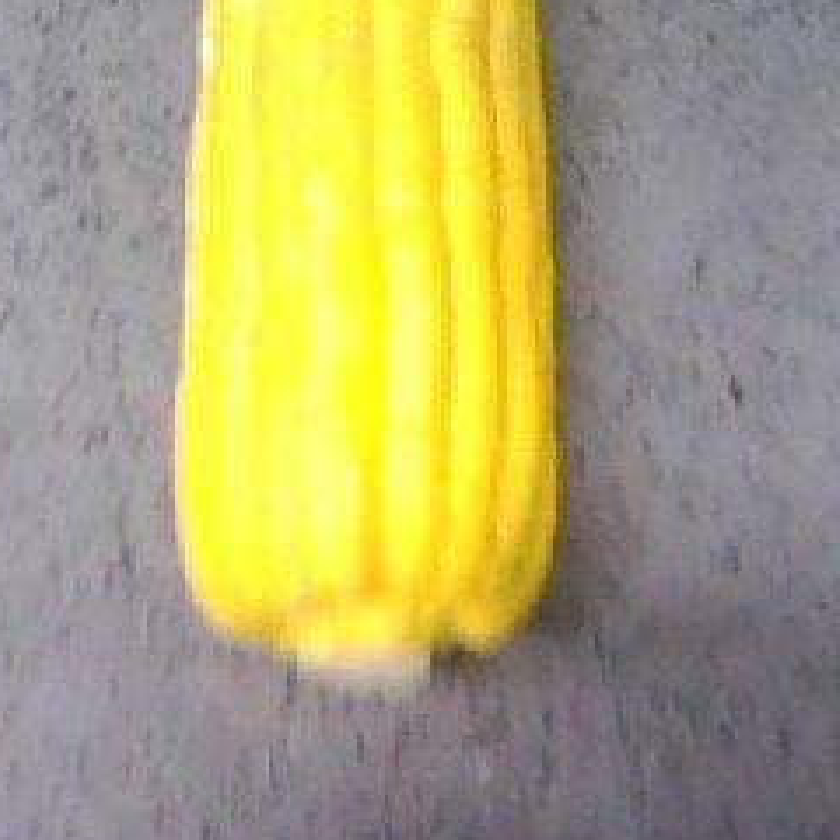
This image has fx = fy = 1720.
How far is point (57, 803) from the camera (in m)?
0.24
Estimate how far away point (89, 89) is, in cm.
28.0
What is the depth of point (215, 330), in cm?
22.9
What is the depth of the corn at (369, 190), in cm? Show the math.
Actual span ≈ 4.9 cm
Edges: (190, 190), (547, 190)
Apparent span = 547 - 190 = 357 px
Distance = focal length * actual span / apparent span = 1720 * 4.9 / 357 = 23.6 cm
